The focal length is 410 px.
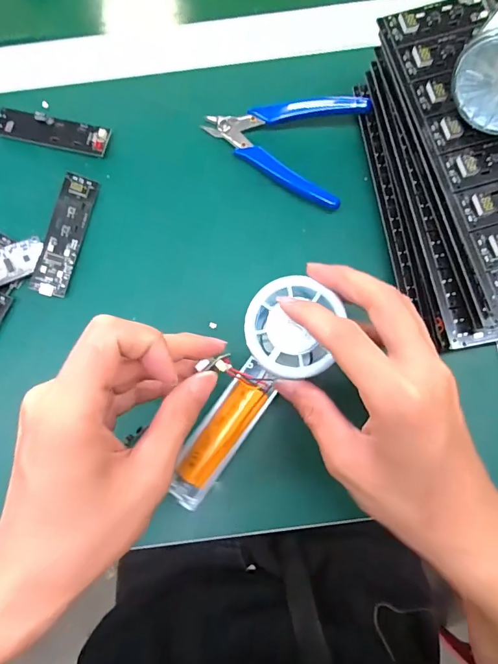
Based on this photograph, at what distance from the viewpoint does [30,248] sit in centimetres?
29.4

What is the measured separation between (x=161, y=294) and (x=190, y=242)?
0.045 metres

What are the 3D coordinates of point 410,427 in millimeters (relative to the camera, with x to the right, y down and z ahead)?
(68, 40, 175)

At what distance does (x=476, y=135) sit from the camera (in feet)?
0.800

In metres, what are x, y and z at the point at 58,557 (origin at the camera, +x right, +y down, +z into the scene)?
(-0.076, 0.089, 0.164)

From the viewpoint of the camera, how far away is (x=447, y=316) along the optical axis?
0.248m

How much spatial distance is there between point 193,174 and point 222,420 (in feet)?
0.615

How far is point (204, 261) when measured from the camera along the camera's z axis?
30.8 centimetres

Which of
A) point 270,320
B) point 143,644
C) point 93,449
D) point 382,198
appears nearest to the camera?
point 93,449

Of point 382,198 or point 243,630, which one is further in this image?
point 243,630

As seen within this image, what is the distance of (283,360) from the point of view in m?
0.232

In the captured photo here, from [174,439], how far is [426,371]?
0.121 m

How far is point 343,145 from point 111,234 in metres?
0.185

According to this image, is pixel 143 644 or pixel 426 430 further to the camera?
pixel 143 644

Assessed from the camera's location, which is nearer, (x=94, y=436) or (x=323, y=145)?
(x=94, y=436)

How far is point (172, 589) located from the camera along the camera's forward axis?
0.401 m

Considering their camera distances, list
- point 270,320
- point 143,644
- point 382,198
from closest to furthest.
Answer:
point 270,320
point 382,198
point 143,644

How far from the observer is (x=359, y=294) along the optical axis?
0.214 metres

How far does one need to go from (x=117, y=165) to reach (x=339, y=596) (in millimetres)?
413

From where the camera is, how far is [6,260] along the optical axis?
11.40 inches

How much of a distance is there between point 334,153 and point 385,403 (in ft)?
0.687

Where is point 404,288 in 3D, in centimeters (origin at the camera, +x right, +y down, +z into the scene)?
(10.6, -3.0, 28.1)

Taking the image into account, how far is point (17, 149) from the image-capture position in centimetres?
32.0
